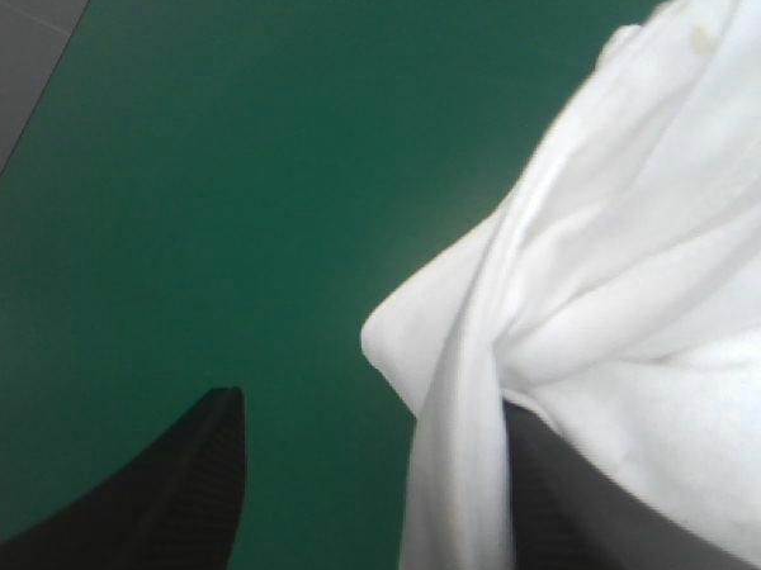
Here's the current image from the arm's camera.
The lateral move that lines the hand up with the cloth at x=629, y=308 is 6.3 cm to the right.
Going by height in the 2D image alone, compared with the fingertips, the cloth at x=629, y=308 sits higher.
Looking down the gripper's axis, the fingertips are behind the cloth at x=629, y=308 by 3.1 cm.
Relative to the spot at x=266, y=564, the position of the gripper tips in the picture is higher.
